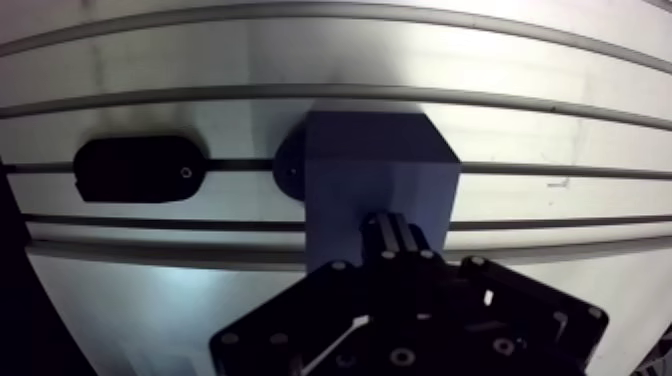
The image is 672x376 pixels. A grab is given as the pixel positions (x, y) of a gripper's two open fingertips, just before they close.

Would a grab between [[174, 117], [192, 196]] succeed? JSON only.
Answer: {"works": false, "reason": "slips"}

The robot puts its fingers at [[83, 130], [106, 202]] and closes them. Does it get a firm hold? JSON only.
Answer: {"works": true}

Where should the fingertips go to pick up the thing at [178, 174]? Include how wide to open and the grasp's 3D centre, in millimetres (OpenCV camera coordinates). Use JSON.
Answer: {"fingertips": [[76, 119], [115, 215]], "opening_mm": 80, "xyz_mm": [-164, -16, 243]}

